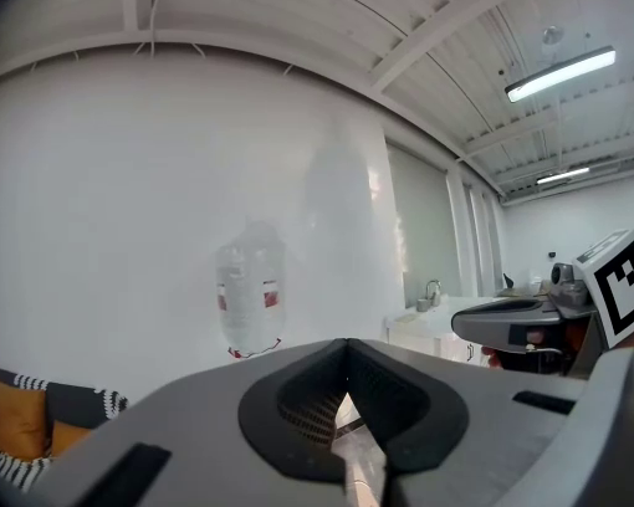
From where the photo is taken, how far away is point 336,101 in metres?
1.338

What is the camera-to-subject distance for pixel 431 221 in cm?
194.0

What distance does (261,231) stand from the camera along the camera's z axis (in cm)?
78.3

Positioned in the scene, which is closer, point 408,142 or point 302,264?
point 302,264

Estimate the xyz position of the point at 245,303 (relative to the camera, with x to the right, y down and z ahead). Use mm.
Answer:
(-267, 186, 679)

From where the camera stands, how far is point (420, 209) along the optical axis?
1868mm

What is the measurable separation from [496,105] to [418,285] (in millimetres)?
2432

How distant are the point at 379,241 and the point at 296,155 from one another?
0.831 metres

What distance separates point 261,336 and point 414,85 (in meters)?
2.424

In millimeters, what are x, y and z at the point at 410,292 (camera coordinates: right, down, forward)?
(869, 375, 1594)

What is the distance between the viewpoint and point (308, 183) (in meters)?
1.133

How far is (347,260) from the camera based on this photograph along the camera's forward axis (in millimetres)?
1187

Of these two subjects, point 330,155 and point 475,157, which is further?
point 475,157

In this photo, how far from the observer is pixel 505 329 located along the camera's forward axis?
0.349 feet

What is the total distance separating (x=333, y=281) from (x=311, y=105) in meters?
1.323

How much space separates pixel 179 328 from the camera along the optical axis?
765mm

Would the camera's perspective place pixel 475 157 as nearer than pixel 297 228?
No

